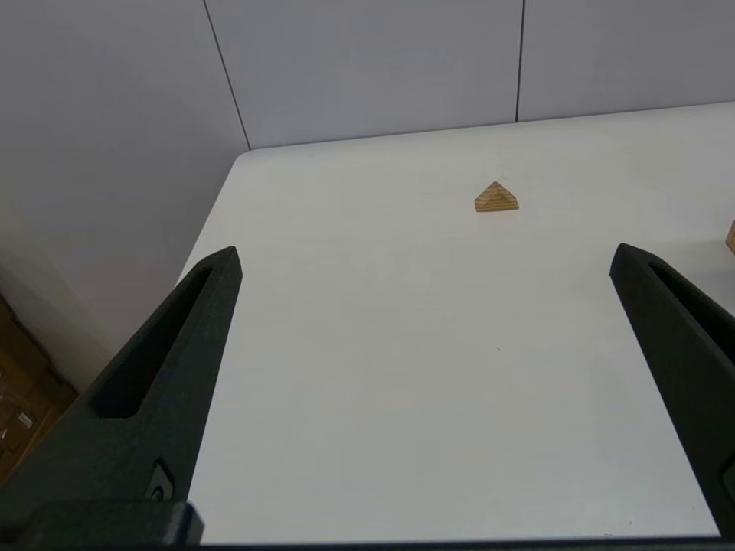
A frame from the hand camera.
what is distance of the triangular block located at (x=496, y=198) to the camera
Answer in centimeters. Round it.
55

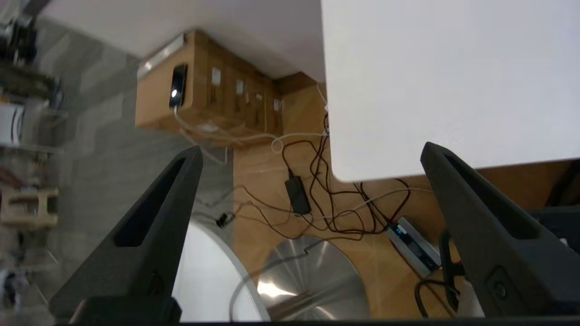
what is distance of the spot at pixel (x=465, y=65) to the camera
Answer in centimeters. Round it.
44

